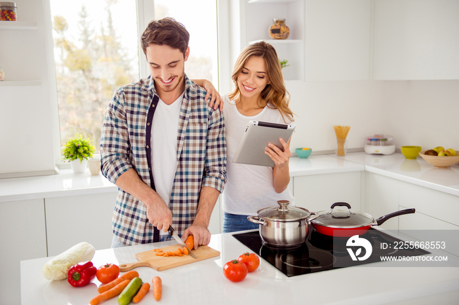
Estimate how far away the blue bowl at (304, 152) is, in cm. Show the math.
Edge pixels: (295, 151), (311, 151)
Actual span: about 13.2 cm
Span in pixels = 311 - 295 = 16 px
Focal length: about 440 px
Depth = focal length * actual span / span in pixels = 440 * 13.2 / 16 = 363.0 cm
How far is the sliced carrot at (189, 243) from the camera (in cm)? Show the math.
Edge pixels: (189, 235), (191, 250)
Actual span: about 5.3 cm
Span in pixels = sqrt((191 - 189)^2 + (250 - 235)^2) = 15 px
Depth = focal length * actual span / span in pixels = 440 * 5.3 / 15 = 155.5 cm
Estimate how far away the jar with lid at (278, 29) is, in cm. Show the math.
Edge pixels: (279, 18), (279, 39)
Actual span: about 15.2 cm
Span in pixels = 39 - 18 = 21 px
Depth = focal length * actual span / span in pixels = 440 * 15.2 / 21 = 318.5 cm
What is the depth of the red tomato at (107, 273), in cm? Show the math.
Edge pixels: (95, 273), (119, 273)
Actual span: about 7.0 cm
Span in pixels = 119 - 95 = 24 px
Depth = focal length * actual span / span in pixels = 440 * 7.0 / 24 = 128.3 cm
